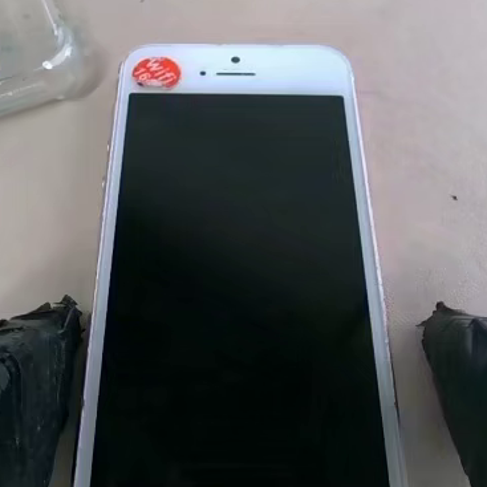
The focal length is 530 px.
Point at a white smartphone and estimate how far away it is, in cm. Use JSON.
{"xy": [235, 315], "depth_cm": 9.2}
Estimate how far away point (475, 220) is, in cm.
11.0
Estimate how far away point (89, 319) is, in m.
0.100
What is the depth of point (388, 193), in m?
0.112
